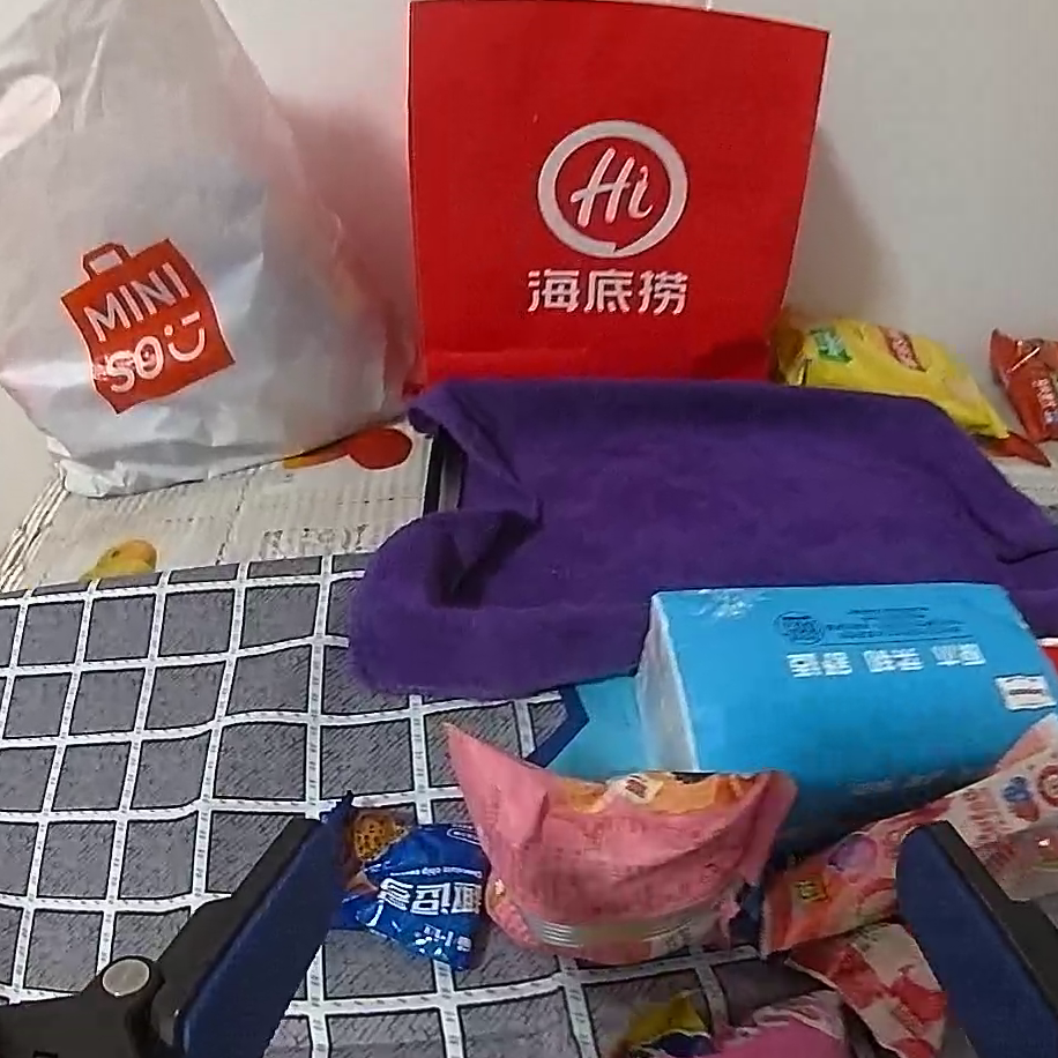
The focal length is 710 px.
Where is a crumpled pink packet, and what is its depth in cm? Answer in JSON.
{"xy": [623, 844], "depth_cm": 17.6}
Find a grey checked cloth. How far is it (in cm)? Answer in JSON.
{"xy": [91, 706], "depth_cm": 25.3}
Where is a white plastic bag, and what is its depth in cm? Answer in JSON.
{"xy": [138, 244], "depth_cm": 26.1}
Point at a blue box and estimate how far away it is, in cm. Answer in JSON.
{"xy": [842, 688], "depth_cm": 22.4}
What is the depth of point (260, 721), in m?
0.259
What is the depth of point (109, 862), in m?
0.208
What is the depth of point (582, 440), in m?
0.416
